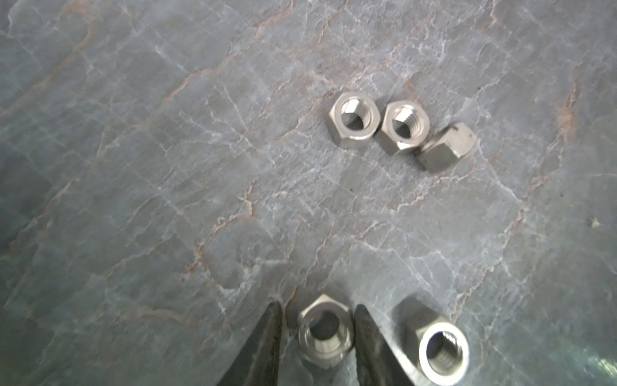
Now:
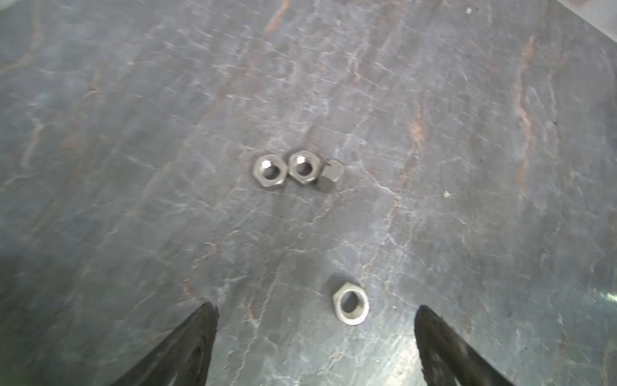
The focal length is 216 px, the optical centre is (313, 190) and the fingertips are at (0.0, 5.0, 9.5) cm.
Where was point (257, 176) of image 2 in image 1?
[336, 119]
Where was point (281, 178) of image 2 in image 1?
[370, 133]
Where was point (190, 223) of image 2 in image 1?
[221, 163]
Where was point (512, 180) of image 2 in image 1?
out of view
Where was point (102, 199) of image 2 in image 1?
[106, 95]
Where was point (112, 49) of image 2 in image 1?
out of view
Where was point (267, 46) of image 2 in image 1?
out of view
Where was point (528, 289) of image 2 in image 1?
out of view
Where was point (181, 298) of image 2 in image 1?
[189, 268]
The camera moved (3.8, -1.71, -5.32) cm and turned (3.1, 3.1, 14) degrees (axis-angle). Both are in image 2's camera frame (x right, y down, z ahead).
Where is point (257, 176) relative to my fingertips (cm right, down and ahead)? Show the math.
In image 1: (336, 119)
Lens distortion: small
Without the rotation = (336, 119) rotated by (-3.1, -3.1, -14) degrees = (308, 130)
Shift in x = 308 - 257 = 51 px
Pixels from centre = 308 - 313 = -5 px
Depth = (focal length * move right - pixels from centre * move ahead) / shift = (216 * 3.8 - (-5) * (-5.32)) / 51 = (820.8 - 26.6) / 51 = 794.2 / 51 = 15.6 cm
Right of the camera = (x - centre x) * depth / focal length = (257 - 313) * 15.6 / 216 = -4.0 cm
Down from the camera = (y - centre y) * depth / focal length = (176 - 190) * 15.6 / 216 = -1.0 cm
From the fingertips = (right, down, depth) - fingertips = (-4.0, -1.0, 15.6) - (0.0, 5.0, 9.5) = (-4.0, -6.0, 6.1) cm
Would closing now pinch that exact spot? no
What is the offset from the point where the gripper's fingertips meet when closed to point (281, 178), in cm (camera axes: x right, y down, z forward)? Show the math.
In image 1: (370, 133)
Lens distortion: small
Without the rotation = (370, 133) rotated by (-3.1, -3.1, -14) degrees = (343, 135)
Shift in x = 343 - 281 = 62 px
Pixels from centre = 343 - 313 = 30 px
Depth = (focal length * move right - pixels from centre * move ahead) / shift = (216 * 3.8 - 30 * (-5.32)) / 62 = (820.8 - (-159.6)) / 62 = 980.4 / 62 = 15.8 cm
Right of the camera = (x - centre x) * depth / focal length = (281 - 313) * 15.8 / 216 = -2.3 cm
Down from the camera = (y - centre y) * depth / focal length = (178 - 190) * 15.8 / 216 = -0.9 cm
From the fingertips = (right, down, depth) - fingertips = (-2.3, -0.9, 15.8) - (0.0, 5.0, 9.5) = (-2.3, -5.9, 6.3) cm
Would closing now pinch that exact spot? no
